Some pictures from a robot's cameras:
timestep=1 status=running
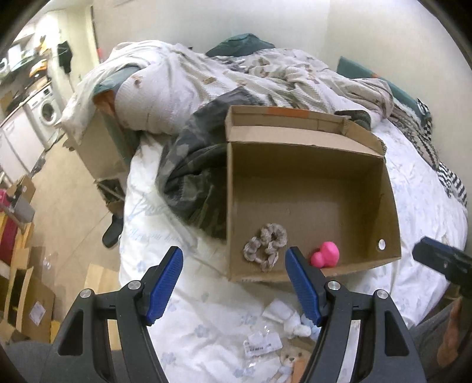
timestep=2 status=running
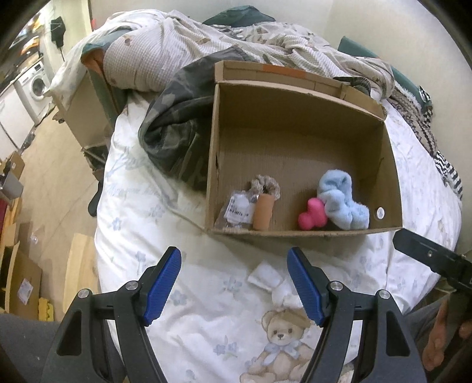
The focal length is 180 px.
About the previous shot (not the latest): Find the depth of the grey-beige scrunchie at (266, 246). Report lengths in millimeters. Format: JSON {"result_mm": 289}
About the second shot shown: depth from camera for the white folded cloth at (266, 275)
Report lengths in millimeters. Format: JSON {"result_mm": 214}
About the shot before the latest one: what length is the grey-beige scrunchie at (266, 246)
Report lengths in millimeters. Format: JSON {"result_mm": 76}
